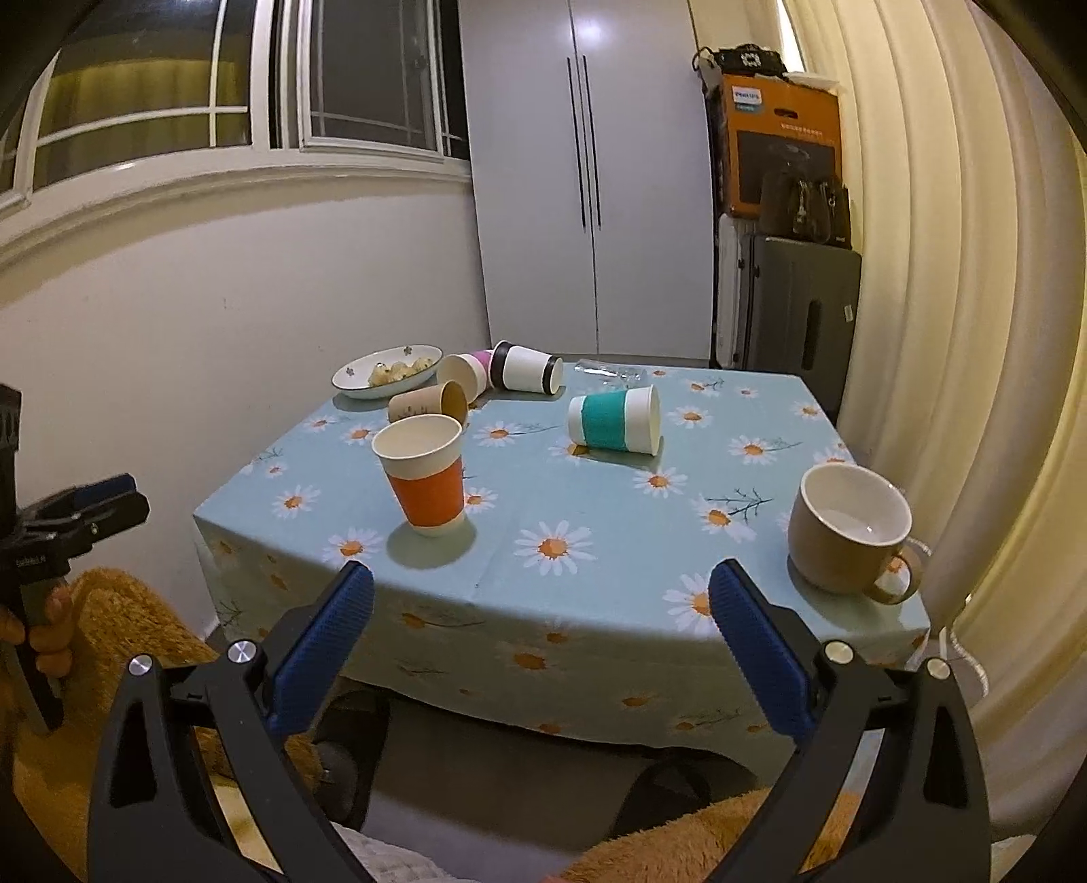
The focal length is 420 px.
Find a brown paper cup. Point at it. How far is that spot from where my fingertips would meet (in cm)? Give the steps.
Where the fingertips would meet: pixel (542, 566), depth ≈ 12.9 cm
Brown paper cup: pixel (447, 400), depth ≈ 50.6 cm
Ahead = object depth − fingertip depth = 50.6 − 12.9 = 37.7 cm
Right of the fingertips ≈ -11.4 cm
Down from the fingertips ≈ -10.0 cm
Straight-line distance = √(ahead² + right² + down²) = √(37.7² + (-11.4)² + (-10.0)²) = 40.6 cm
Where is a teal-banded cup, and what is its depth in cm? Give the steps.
Pixel: (624, 418)
Edge pixels: (612, 391), (615, 449)
Size in pixels = √((615 − 612)² + (449 − 391)²) = 58 px
Actual size ≈ 6.0 cm
Depth = focal length × actual size ÷ size in pixels = 420 × 6.0 ÷ 58 = 43.4 cm
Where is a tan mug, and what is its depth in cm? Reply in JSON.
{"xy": [850, 519], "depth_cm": 28.5}
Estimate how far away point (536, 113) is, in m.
1.29
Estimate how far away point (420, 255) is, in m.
1.32
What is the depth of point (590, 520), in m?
0.36
